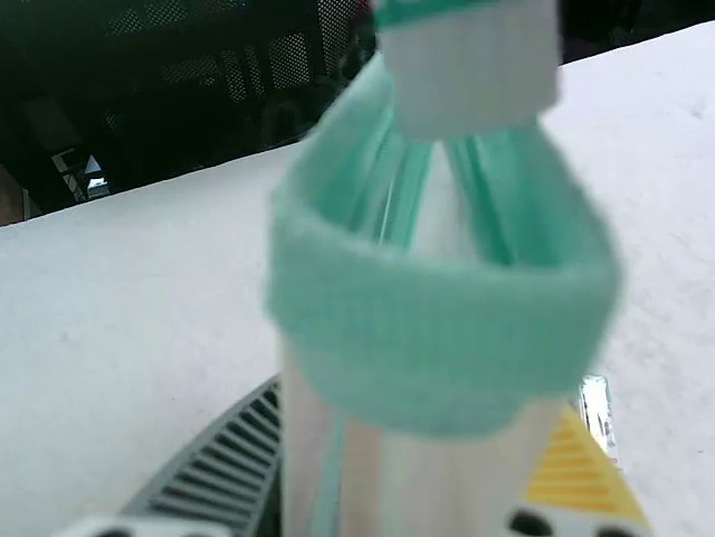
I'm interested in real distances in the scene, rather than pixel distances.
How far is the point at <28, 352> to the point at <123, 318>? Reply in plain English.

Straight-line distance, the point at <28, 352> to the point at <123, 318>: 2.5 in.

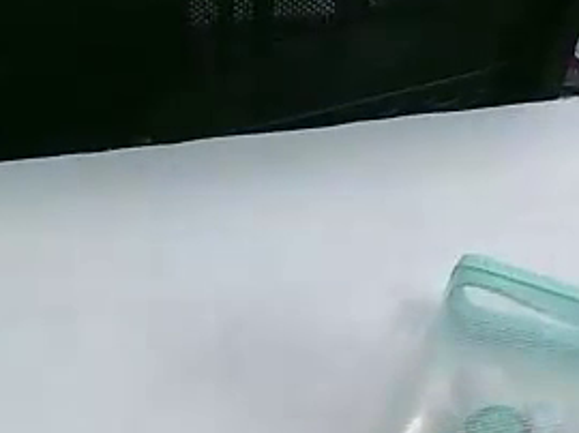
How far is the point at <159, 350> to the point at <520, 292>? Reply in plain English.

Straight-line distance, the point at <159, 350> to the point at <520, 292>: 5.7 in.

